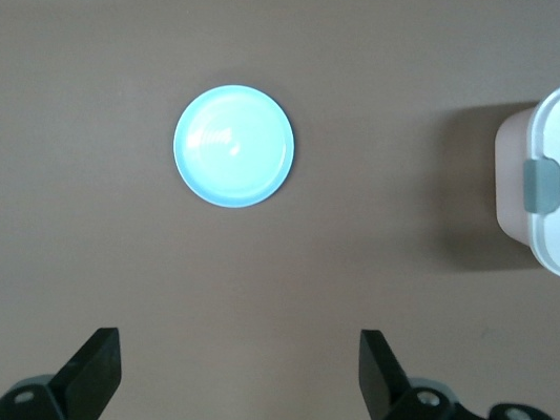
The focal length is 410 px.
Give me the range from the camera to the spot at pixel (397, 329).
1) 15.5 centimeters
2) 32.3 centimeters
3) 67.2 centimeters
3)

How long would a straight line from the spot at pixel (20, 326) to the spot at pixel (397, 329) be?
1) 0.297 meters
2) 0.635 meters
2)

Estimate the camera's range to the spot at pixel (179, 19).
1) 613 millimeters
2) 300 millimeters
1)

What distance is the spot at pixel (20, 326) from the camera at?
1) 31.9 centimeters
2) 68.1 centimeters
2)

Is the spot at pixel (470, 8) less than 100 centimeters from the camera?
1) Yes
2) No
1)

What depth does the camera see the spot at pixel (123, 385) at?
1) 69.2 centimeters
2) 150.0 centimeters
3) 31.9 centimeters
1)

